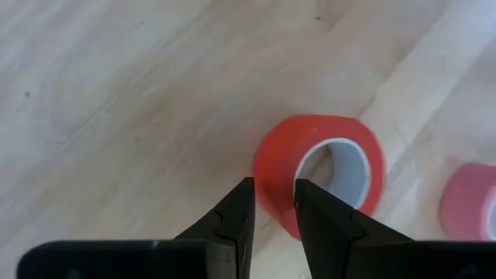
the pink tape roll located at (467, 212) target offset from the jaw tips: Right 141 millimeters, down 50 millimeters and forward 50 millimeters.
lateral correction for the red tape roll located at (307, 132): Right.
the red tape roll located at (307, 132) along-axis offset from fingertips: 7 millimeters.
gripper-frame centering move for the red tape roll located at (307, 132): Right 15 millimeters and up 22 millimeters.
